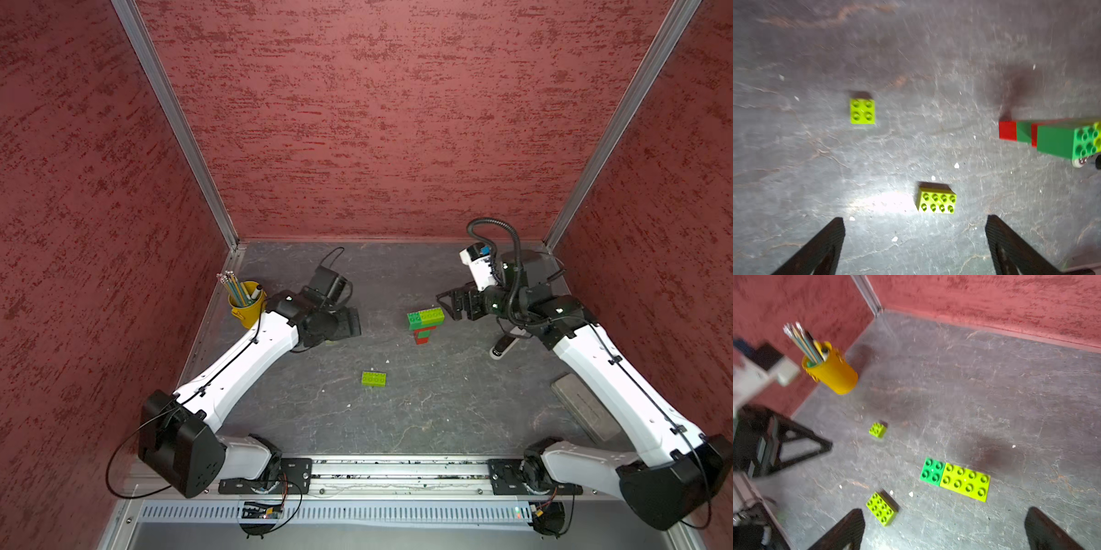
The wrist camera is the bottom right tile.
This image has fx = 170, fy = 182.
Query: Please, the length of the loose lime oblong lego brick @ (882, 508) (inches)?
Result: about 2.7 inches
